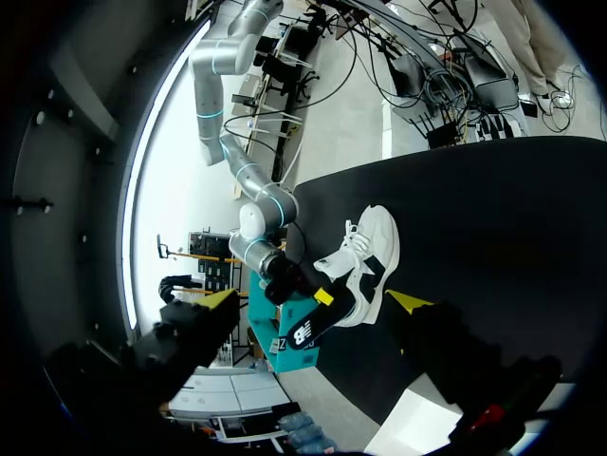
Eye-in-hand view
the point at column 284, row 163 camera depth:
3402 mm
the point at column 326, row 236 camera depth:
661 mm
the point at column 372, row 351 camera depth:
410 mm
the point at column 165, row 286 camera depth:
2017 mm
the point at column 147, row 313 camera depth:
2422 mm
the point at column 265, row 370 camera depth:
2686 mm
